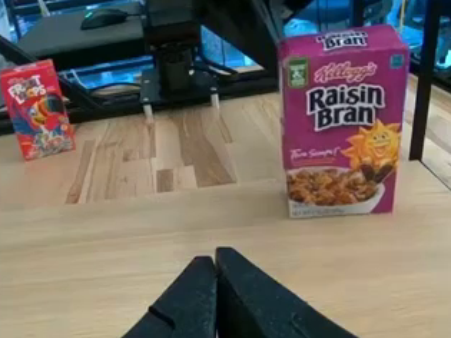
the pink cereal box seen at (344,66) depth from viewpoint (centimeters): 28.3
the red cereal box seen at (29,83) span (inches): 4.9
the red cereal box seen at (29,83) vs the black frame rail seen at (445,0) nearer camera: black frame rail
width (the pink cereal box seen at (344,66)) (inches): 2.9
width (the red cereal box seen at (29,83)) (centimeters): 7.2
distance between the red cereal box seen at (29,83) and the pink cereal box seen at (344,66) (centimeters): 44.0
